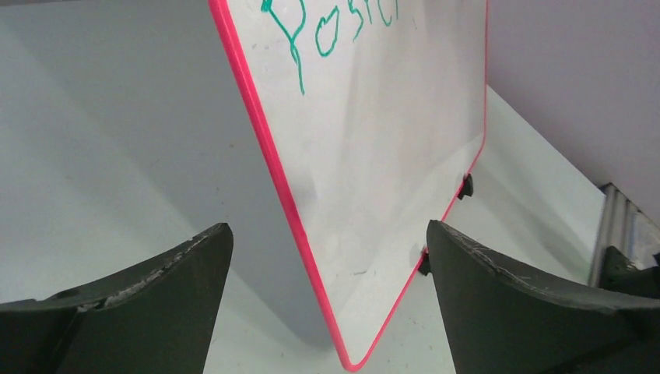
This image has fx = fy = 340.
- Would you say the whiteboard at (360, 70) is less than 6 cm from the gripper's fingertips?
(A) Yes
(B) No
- B
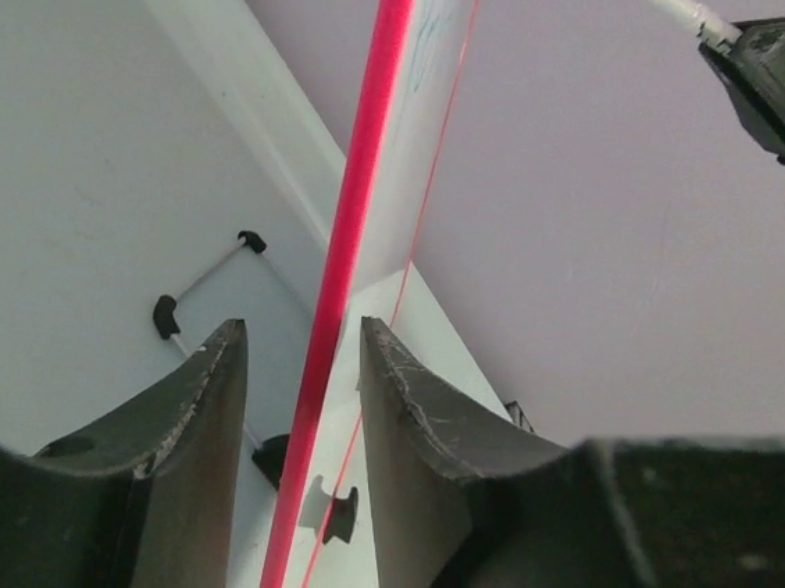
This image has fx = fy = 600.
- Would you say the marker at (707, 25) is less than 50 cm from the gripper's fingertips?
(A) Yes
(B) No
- A
